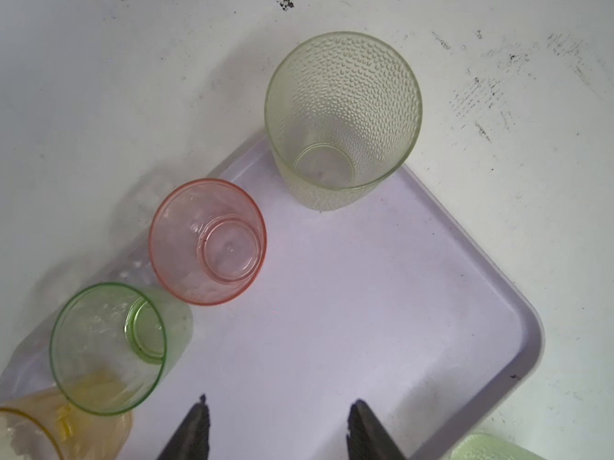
Relative to the camera, pixel 573,126 sits at a depth of 0.289 m.
Pixel 111,65 sits 0.283 m from the camera.
Relative to the camera, pixel 165,27 sits at a depth of 0.289 m.
